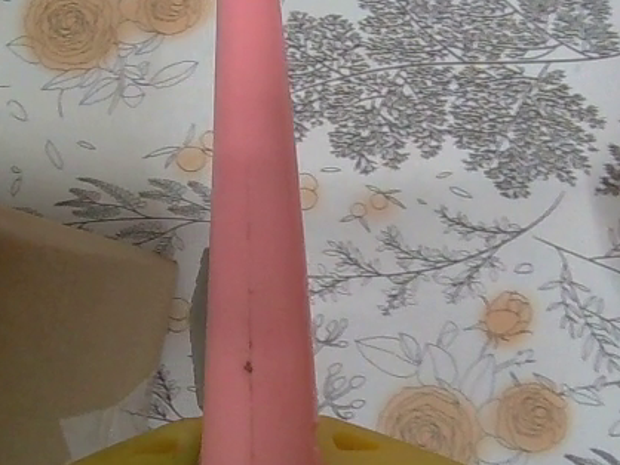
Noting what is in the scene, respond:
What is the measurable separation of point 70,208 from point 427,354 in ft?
0.502

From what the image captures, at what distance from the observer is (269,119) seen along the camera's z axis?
77mm

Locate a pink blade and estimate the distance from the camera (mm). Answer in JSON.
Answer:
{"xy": [249, 245], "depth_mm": 70}

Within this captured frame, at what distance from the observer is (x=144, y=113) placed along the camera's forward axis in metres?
0.232

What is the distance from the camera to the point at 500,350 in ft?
0.771

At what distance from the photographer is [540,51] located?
251 mm

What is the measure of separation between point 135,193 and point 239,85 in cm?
16.0

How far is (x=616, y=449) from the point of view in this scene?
0.235 meters

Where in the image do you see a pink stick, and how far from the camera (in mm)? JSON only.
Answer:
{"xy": [249, 169], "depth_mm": 74}

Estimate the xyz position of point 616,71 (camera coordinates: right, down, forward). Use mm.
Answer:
(127, -67, 253)

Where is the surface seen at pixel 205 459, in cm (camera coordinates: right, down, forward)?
(-1.2, 2.6, 6.5)

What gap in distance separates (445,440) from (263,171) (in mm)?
187

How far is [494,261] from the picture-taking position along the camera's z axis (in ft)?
0.784

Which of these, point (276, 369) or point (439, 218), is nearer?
point (276, 369)

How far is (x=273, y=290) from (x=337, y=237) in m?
0.166

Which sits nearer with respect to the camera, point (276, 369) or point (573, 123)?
point (276, 369)

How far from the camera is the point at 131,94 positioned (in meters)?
0.232

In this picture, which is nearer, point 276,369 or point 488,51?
point 276,369

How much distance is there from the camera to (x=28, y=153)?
225mm
